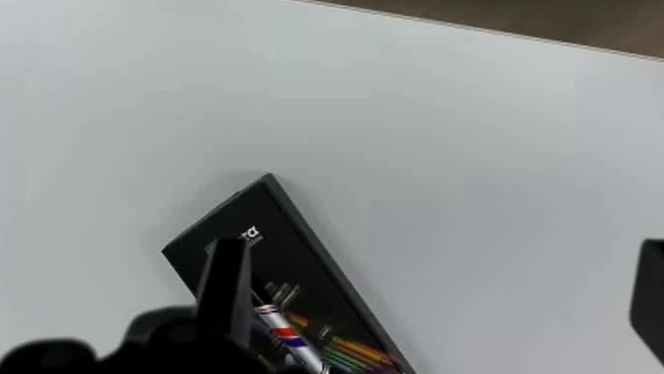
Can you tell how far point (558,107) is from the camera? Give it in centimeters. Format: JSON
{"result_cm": 53.0}
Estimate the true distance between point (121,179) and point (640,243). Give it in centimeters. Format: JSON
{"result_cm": 39.9}
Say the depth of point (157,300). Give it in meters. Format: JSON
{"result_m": 0.573}
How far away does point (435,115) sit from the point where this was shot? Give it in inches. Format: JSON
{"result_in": 21.1}
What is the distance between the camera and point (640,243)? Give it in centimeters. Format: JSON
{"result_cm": 54.8}
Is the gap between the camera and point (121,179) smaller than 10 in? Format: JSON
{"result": false}
